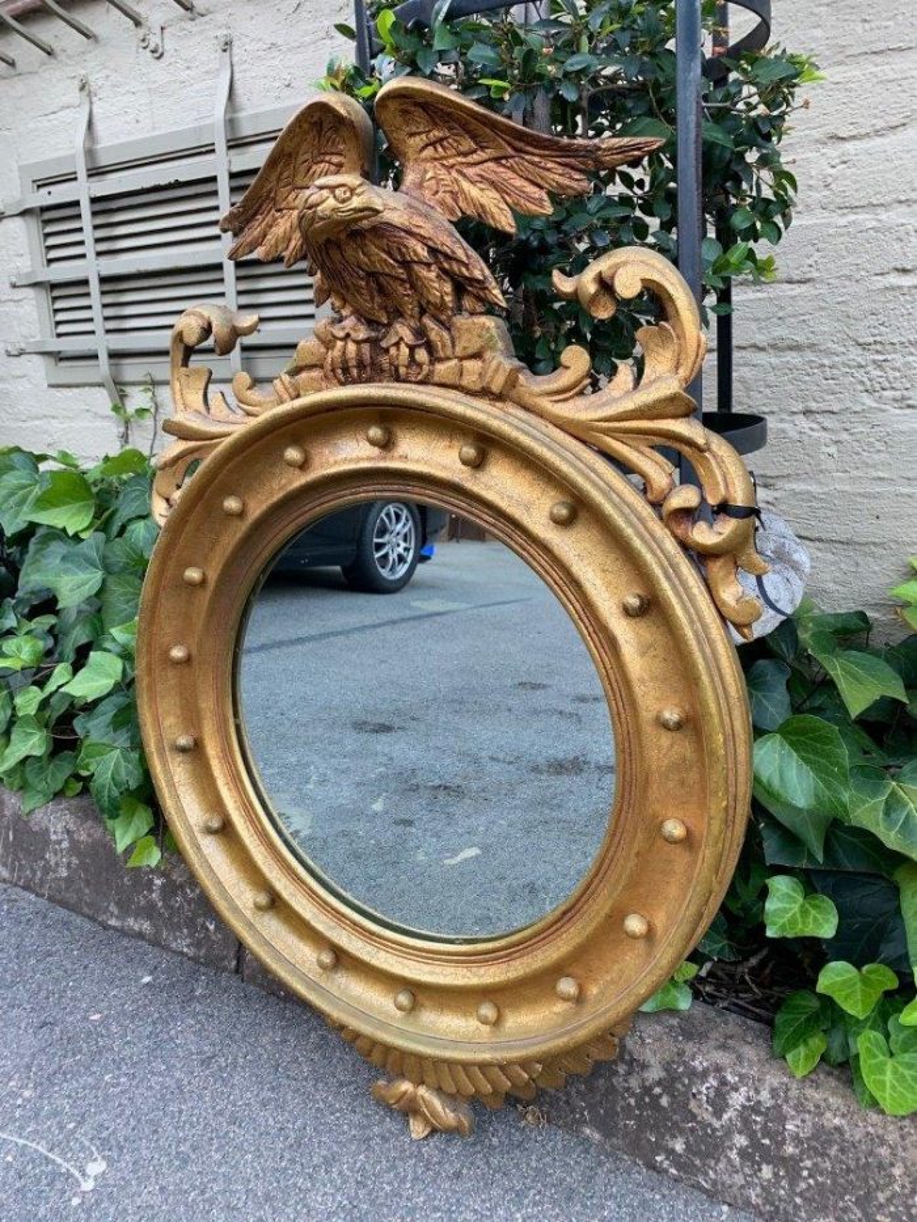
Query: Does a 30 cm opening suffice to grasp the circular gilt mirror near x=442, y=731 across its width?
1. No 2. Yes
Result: 1.
